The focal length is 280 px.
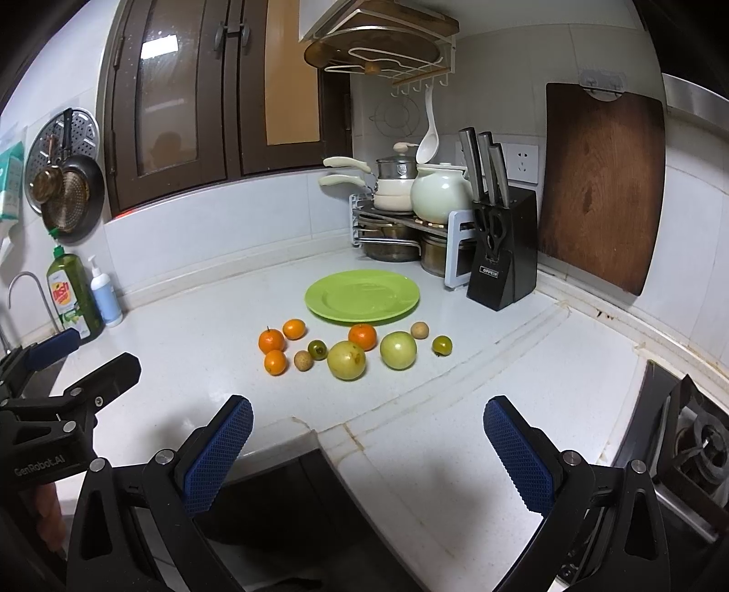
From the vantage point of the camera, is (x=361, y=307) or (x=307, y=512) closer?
(x=307, y=512)

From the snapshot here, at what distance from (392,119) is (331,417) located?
788 millimetres

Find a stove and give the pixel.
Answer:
(692,437)

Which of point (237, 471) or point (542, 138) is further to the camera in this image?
point (542, 138)

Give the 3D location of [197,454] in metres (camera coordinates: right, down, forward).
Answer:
(-0.052, 0.043, 0.065)

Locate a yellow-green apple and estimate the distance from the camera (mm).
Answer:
(347, 359), 339 mm

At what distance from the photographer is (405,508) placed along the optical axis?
206 mm

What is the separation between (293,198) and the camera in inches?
28.33

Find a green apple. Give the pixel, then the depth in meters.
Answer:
(398, 349), 0.352 meters

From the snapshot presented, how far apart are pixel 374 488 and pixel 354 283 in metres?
0.45

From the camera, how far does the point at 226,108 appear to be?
549 millimetres

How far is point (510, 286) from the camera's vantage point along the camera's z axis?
0.49m

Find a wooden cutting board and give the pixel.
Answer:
(601, 191)

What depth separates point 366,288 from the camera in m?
0.59

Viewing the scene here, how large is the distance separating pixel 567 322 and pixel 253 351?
57.7 centimetres

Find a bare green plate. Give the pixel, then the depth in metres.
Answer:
(361,296), 0.558 metres

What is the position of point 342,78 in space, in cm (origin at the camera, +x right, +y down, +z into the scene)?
(-8.3, -75.0, 66.4)

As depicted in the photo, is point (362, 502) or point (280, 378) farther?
point (280, 378)

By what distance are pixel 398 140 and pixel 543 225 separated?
18.83 inches

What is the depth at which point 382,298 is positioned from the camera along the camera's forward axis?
1.793ft

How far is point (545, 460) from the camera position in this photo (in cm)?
6.3

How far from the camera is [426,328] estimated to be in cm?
42.5
